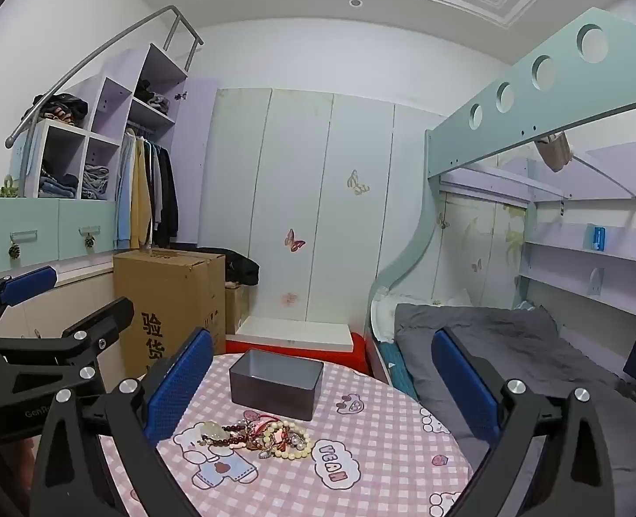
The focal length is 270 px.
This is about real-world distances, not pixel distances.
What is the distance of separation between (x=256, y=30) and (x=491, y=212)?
2110 mm

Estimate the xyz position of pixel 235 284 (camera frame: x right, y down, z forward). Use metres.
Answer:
(-0.429, 0.136, 1.369)

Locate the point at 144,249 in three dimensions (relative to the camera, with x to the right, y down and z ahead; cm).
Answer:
(-88.6, -4.1, 118.2)

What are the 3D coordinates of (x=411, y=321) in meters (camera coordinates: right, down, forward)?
(0.475, 0.325, 1.311)

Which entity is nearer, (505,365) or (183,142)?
(505,365)

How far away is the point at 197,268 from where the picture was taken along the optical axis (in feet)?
3.06

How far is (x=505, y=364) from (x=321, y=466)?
981mm

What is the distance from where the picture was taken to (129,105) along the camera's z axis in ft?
3.10

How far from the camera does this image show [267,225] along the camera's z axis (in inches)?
62.85

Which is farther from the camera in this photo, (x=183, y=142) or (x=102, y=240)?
(x=183, y=142)

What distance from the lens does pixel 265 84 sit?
4.875 feet

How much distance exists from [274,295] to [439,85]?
1.82 metres

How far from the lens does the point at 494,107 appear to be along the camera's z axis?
735 millimetres

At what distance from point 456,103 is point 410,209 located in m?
0.88

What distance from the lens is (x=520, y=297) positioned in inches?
62.02

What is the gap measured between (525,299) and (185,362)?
218.1 centimetres

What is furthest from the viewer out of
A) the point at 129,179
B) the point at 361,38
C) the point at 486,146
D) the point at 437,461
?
the point at 361,38

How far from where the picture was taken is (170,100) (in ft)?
4.56

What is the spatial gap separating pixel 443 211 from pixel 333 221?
70.0 centimetres

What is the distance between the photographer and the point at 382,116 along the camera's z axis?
59.05 inches

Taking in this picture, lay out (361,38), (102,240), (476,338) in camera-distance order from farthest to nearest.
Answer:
(361,38) > (476,338) > (102,240)

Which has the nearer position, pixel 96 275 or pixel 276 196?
pixel 96 275

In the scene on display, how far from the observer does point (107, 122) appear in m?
0.95
